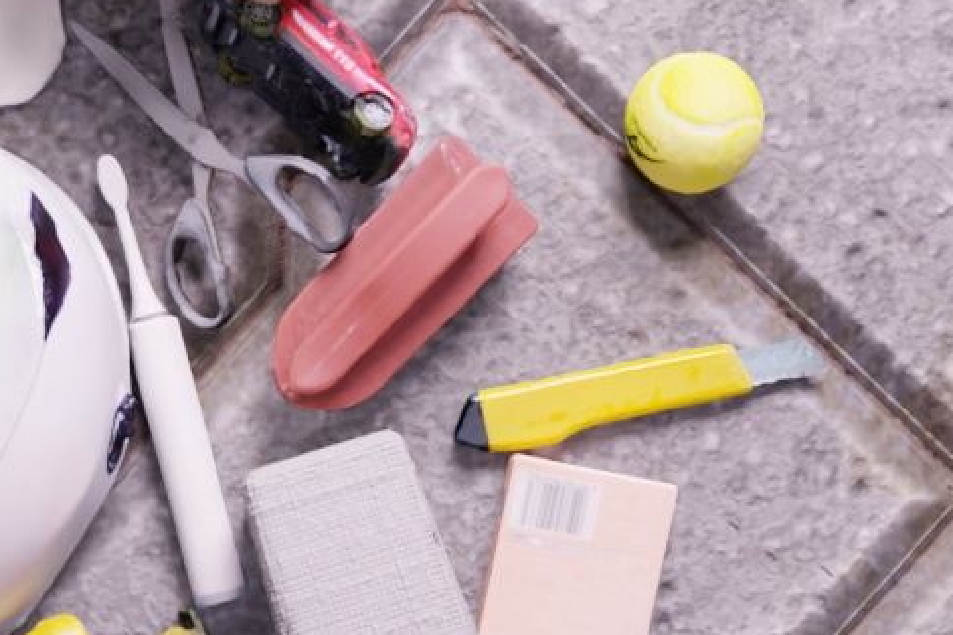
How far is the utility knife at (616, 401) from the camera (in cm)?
90.1
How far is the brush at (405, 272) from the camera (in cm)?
86.0
